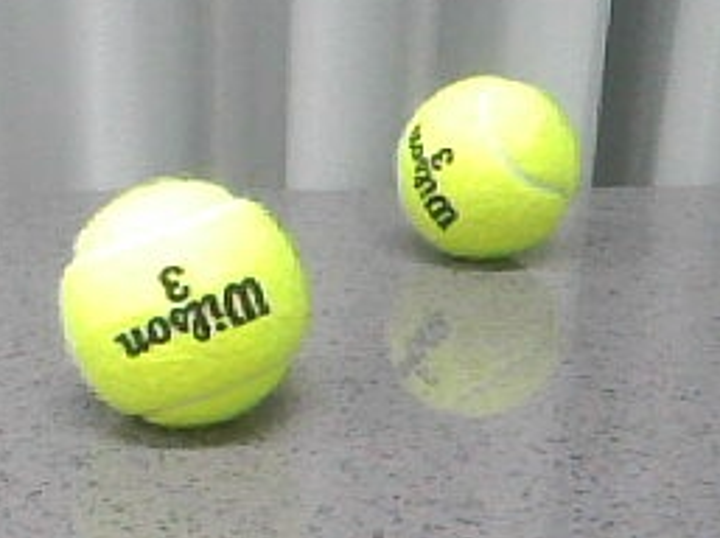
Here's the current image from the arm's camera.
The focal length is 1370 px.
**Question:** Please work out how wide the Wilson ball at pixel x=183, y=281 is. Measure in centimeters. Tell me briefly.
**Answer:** The true width of the Wilson ball at pixel x=183, y=281 is 6.7 centimeters.

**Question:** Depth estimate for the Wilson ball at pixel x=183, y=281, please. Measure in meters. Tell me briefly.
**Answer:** The Wilson ball at pixel x=183, y=281 is at a depth of 0.364 meters.

